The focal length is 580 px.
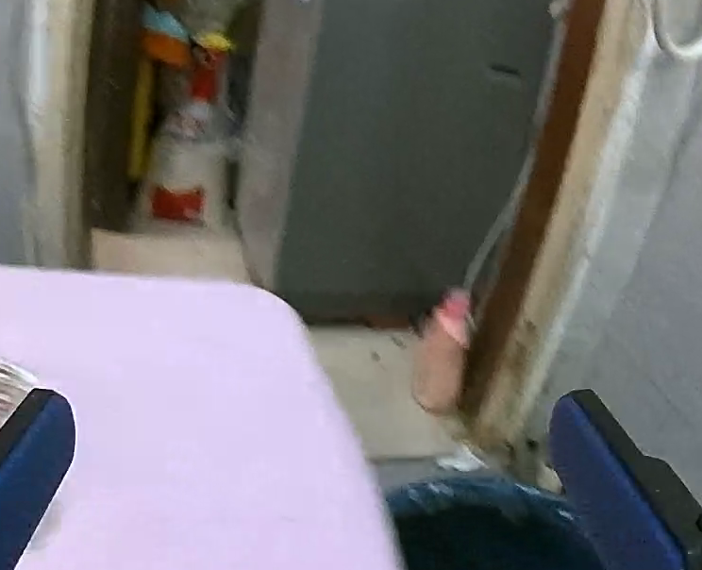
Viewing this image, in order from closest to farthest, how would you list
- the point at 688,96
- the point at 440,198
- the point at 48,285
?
the point at 48,285, the point at 688,96, the point at 440,198

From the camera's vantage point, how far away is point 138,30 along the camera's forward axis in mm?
1204

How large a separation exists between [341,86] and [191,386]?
2.598ft

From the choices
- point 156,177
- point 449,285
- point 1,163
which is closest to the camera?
point 1,163

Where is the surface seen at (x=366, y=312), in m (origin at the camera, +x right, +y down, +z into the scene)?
(0.033, 0.059, 1.235)

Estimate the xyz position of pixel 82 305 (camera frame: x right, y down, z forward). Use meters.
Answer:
(-0.163, 0.015, 0.328)

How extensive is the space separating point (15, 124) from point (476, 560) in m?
0.624

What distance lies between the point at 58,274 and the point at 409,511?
0.960 ft

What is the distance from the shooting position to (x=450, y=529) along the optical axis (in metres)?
0.413

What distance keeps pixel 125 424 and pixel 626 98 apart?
0.728 metres

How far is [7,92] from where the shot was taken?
0.517 meters

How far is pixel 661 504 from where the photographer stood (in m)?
0.075

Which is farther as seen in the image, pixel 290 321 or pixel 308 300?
pixel 308 300

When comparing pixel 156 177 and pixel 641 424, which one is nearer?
pixel 641 424

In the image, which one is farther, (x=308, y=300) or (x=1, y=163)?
(x=308, y=300)

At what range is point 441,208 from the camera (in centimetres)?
114.6

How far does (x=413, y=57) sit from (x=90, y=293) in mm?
811

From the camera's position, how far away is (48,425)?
3.80 inches

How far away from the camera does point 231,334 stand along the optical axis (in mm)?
335

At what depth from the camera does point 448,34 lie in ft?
3.203

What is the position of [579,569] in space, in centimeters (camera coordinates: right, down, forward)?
(18.0, 22.3, 38.7)

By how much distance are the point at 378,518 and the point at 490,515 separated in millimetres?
214

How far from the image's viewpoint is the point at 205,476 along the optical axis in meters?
0.236
